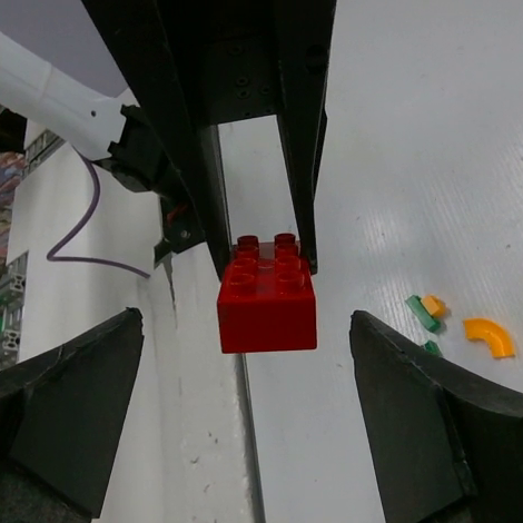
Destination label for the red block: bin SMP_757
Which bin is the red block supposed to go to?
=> The red block should go to bin SMP_757.
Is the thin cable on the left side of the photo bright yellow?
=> No, the cable is purple.
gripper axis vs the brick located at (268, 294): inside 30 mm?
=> Yep
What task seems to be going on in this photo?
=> Handing over a toy brick
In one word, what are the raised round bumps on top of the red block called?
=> Studs
